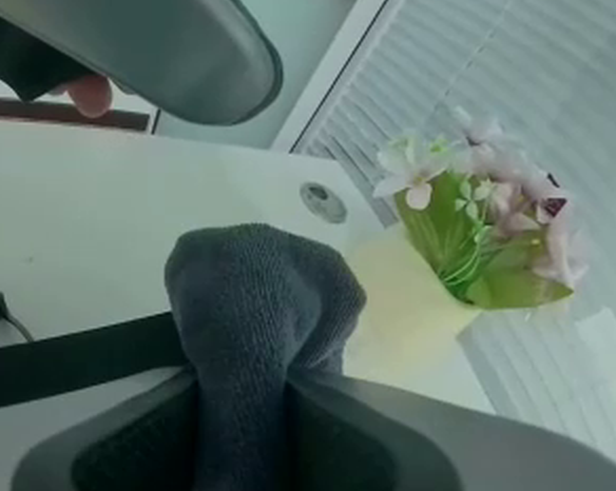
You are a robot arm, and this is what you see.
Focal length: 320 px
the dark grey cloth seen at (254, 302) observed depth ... 10.2cm
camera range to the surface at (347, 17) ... 47.3cm
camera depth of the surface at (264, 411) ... 9.9cm
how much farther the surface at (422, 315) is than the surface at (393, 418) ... 19.6cm
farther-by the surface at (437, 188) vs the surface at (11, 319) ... 11.3cm
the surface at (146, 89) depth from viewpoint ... 5.4cm
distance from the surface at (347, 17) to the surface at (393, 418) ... 58.5cm
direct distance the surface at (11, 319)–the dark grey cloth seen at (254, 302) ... 15.2cm
